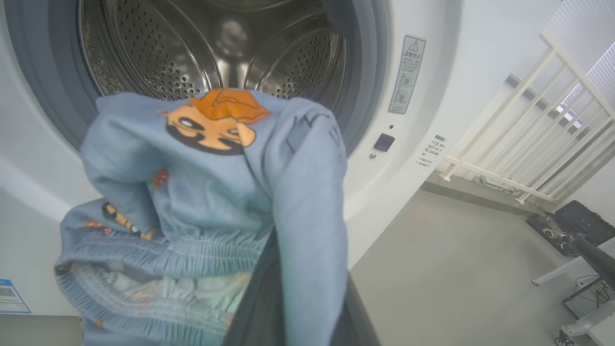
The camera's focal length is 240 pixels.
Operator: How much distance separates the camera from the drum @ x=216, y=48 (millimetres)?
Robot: 509 mm.
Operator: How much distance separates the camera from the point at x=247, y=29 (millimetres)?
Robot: 496 mm.
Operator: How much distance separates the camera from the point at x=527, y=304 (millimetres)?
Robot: 931 mm.
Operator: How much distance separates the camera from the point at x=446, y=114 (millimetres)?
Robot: 288 mm.
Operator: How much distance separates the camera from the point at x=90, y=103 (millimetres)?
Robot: 247 mm.
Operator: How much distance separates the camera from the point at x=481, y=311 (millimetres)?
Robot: 812 mm.
